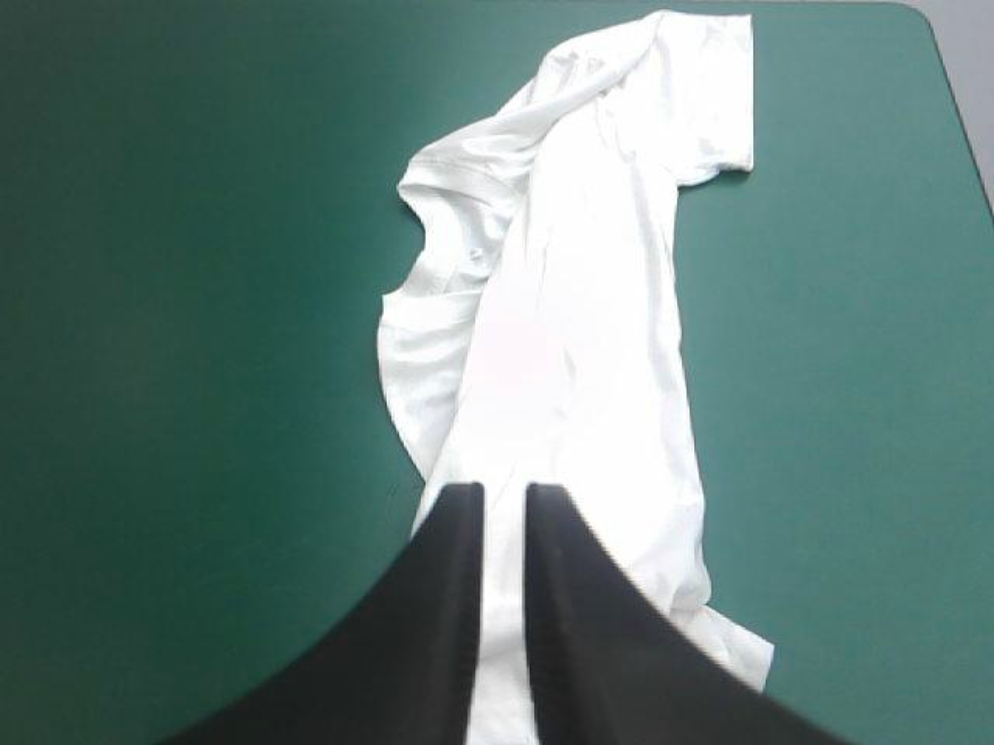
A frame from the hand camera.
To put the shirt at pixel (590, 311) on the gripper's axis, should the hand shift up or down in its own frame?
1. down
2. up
1
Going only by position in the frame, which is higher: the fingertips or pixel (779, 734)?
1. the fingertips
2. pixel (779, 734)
1
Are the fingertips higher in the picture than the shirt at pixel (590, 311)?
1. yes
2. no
2
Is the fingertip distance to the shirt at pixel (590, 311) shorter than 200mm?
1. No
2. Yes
1
